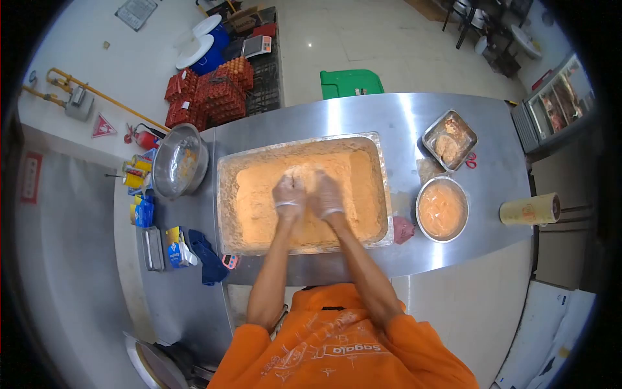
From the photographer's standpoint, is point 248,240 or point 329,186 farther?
point 248,240

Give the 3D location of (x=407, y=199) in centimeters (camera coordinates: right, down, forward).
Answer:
(36.3, 0.4, 64.0)

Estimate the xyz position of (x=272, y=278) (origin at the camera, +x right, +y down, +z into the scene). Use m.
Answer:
(-0.069, 0.175, 0.408)

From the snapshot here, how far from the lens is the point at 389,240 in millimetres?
506

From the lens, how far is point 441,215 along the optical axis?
55.3 cm

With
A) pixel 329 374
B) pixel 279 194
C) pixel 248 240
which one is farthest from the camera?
pixel 248 240

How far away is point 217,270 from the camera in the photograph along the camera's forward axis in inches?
29.54

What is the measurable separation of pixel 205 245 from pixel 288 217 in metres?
0.535

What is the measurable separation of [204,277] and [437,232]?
0.925m

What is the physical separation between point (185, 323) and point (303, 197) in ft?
2.954

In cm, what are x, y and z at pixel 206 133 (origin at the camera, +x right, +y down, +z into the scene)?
(-47.0, -30.9, 83.9)

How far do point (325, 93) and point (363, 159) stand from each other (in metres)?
0.657

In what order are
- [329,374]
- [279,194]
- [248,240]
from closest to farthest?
[329,374], [279,194], [248,240]

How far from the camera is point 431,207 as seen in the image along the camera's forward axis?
56.3 centimetres

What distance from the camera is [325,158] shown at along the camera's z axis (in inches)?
26.68

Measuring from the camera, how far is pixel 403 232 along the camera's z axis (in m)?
0.599

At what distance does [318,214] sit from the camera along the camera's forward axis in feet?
1.534

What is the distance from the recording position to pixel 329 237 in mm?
624

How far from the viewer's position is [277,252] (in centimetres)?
42.6

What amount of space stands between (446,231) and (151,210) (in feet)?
4.388

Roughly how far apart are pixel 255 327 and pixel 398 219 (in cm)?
52.7

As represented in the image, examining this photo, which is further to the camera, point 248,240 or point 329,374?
point 248,240
